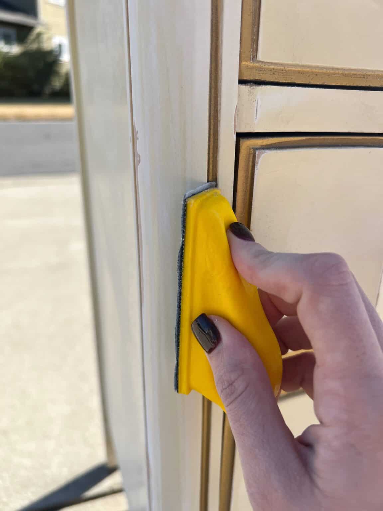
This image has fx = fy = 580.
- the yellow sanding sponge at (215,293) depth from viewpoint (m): 0.27
